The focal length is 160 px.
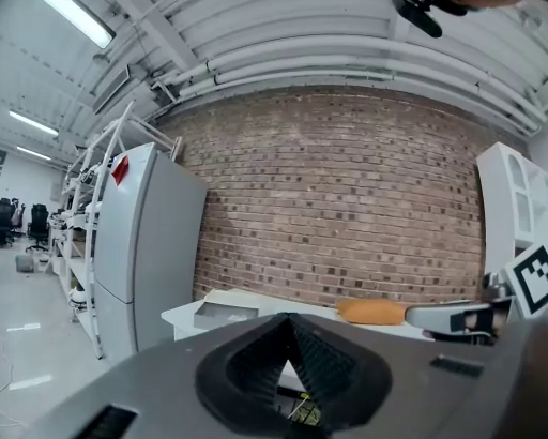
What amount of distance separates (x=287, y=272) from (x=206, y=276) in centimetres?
63.9

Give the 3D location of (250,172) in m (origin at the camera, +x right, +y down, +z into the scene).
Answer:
(-0.173, -0.352, 1.201)

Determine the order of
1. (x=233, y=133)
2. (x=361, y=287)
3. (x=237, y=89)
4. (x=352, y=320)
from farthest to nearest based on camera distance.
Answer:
(x=237, y=89), (x=233, y=133), (x=361, y=287), (x=352, y=320)

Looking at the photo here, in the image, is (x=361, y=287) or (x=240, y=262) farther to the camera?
(x=240, y=262)

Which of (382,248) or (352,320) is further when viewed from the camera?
(382,248)

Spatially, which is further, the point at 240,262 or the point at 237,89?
the point at 237,89

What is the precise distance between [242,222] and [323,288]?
707 mm

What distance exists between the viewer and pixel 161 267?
0.825 metres

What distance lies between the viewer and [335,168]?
102.6cm

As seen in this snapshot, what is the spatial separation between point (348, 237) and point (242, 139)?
44.11 inches

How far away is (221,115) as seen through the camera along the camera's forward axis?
144.4 cm

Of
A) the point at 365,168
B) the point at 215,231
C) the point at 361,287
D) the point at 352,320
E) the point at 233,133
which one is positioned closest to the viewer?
the point at 352,320

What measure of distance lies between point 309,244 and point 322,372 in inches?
37.40

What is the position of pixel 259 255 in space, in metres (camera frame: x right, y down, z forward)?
(-0.098, 0.240, 1.060)

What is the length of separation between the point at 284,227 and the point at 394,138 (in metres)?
1.036

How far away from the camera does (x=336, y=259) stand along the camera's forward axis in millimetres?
917

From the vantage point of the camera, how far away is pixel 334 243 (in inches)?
36.98

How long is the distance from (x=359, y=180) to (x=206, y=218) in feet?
3.777

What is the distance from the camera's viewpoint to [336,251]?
3.043ft

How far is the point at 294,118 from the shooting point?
1.195 meters

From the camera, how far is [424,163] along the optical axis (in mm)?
855

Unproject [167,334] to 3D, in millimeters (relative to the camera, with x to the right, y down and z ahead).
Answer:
(-719, 739, 809)

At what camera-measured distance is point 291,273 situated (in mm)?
978
